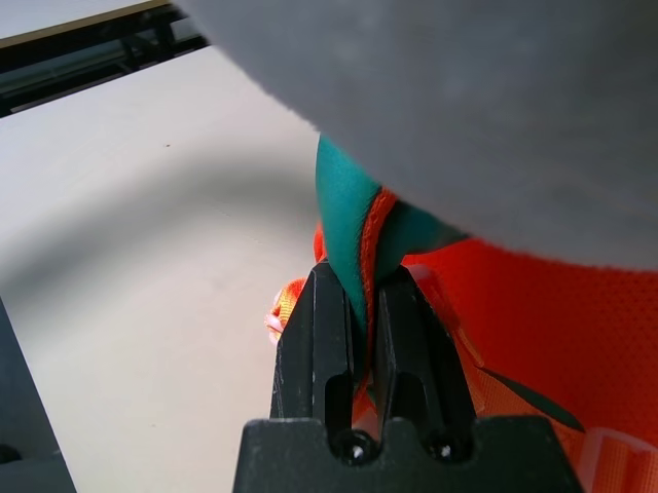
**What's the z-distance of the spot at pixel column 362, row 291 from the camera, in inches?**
Around 3.9 in

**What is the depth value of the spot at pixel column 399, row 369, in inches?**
Around 3.2 in

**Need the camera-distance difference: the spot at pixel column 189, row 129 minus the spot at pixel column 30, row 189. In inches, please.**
Around 3.0 in

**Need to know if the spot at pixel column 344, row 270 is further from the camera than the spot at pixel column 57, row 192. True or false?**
False

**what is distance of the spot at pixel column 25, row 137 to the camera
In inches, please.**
Around 21.7 in

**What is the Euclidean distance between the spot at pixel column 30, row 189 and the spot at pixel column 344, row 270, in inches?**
Around 19.4 in

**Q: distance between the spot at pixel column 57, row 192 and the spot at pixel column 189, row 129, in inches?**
Around 6.8 in

